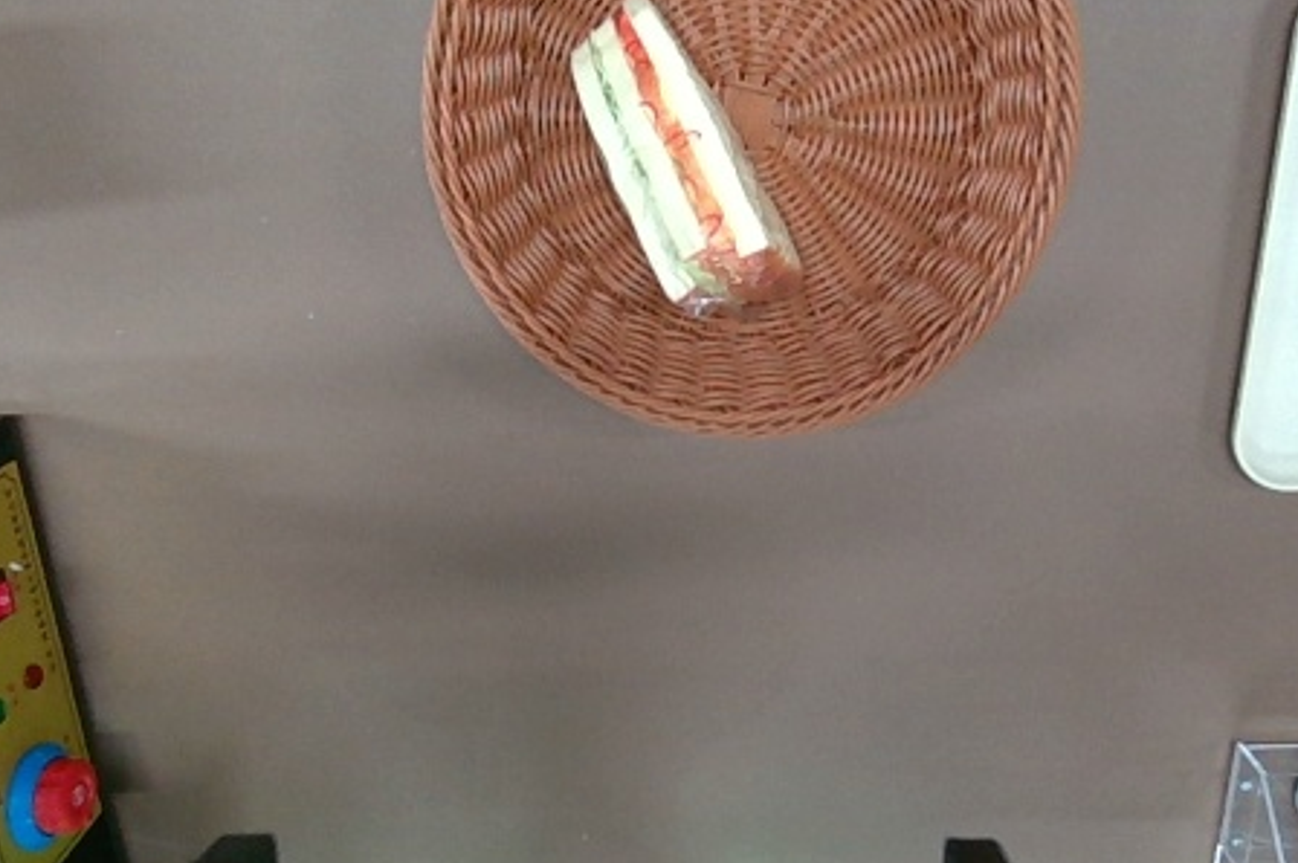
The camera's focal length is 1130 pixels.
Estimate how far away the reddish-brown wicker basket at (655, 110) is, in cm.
50.3
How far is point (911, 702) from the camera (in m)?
0.67
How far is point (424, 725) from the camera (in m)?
0.68
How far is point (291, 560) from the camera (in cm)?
64.5
